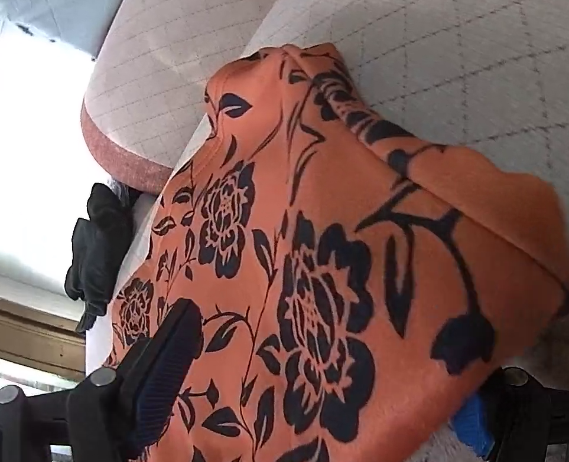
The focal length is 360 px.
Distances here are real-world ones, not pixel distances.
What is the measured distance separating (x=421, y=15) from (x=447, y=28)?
0.98 inches

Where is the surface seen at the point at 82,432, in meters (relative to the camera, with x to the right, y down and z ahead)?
(-0.041, 0.042, 0.057)

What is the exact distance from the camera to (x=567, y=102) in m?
0.090

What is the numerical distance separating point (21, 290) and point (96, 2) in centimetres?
94.0

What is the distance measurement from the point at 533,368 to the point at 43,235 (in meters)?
1.125

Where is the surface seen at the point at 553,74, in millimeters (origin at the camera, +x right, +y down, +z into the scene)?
(97, -54, 95)

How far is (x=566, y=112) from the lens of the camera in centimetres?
9.1

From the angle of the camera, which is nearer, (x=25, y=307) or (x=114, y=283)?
(x=114, y=283)

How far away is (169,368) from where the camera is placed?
0.294ft

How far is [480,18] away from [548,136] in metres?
0.070

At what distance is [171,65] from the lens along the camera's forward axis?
41.1 centimetres

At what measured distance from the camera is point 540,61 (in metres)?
0.099

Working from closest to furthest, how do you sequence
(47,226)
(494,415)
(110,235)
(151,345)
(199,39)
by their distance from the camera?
(494,415), (151,345), (199,39), (110,235), (47,226)

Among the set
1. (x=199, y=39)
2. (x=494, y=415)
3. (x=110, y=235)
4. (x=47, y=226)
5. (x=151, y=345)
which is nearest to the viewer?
(x=494, y=415)

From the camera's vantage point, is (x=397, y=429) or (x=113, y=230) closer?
(x=397, y=429)

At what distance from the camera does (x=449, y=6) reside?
0.143 metres

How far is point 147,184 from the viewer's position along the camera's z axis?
50.9 cm

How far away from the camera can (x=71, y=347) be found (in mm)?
1016

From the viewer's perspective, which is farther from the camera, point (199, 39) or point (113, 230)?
point (113, 230)

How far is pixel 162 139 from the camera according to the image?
1.488 feet

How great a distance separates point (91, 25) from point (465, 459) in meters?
0.795

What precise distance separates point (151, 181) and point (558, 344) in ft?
1.686

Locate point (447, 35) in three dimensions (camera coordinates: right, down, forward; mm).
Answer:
(77, -92, 142)
